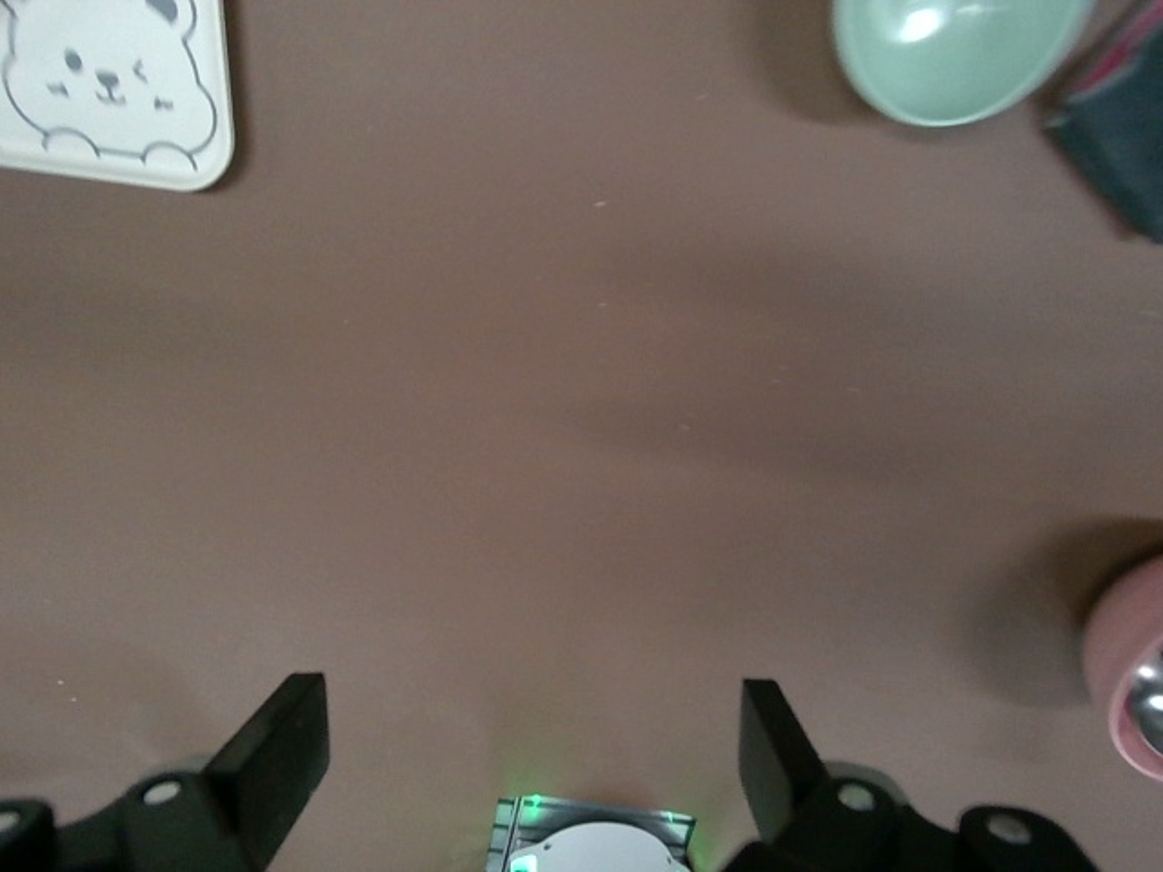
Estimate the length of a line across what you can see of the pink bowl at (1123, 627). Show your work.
True span: about 13.1 cm
Opposite edges: (1123, 576), (1123, 754)
Span in the image = 754 - 576 = 178 px
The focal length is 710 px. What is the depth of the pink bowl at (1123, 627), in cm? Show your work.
Depth = focal length * true span / span in the image = 710 * 13.1 / 178 = 52.3 cm
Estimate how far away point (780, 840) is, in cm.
9.5
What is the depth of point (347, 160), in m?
0.418
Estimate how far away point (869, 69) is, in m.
0.377
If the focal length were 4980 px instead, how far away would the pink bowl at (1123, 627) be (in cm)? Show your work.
Depth = focal length * true span / span in the image = 4980 * 13.1 / 178 = 366.5 cm
